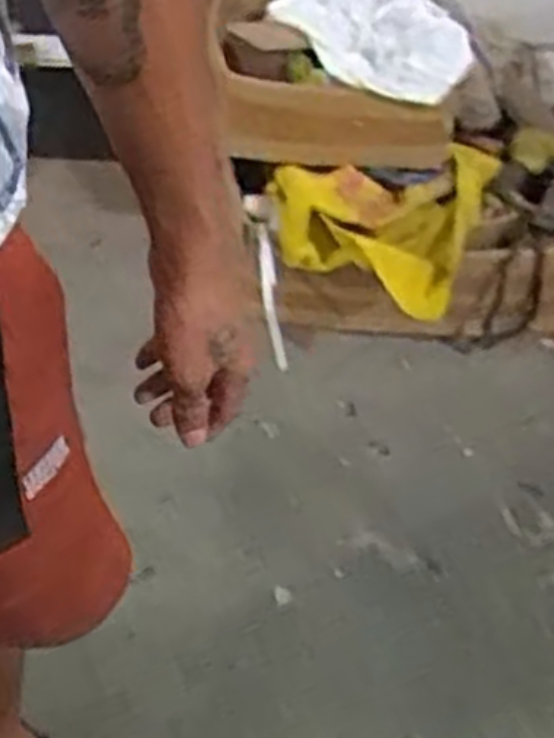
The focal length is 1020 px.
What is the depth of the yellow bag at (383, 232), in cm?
135.9
